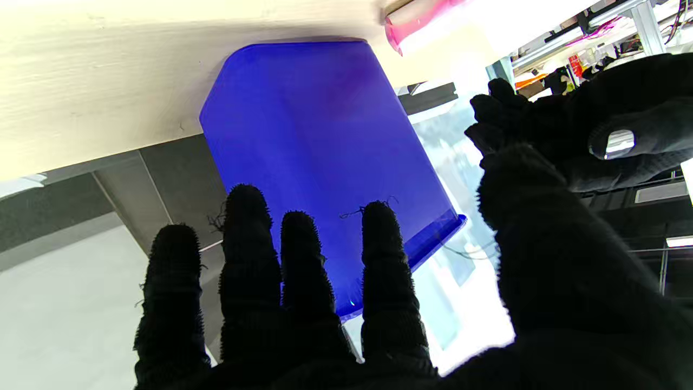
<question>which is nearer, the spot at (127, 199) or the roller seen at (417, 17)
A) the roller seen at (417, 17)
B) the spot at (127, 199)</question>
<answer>A</answer>
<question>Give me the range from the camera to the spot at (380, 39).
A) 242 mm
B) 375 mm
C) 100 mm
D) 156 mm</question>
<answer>B</answer>
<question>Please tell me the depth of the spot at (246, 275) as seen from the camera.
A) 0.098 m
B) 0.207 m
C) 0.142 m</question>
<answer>A</answer>
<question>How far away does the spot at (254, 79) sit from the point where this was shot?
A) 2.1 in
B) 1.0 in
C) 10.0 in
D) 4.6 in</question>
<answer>C</answer>
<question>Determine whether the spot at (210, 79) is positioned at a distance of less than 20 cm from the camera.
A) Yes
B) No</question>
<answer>B</answer>
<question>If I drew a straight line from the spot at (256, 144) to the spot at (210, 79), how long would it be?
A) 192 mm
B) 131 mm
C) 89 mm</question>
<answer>C</answer>
